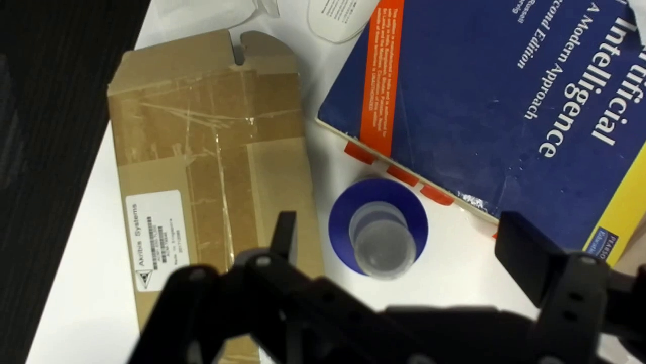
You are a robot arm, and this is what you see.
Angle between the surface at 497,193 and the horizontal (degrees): 3 deg
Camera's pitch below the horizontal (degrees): 84 deg
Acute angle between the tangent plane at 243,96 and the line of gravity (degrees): 86 deg
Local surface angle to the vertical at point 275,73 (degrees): 66 deg
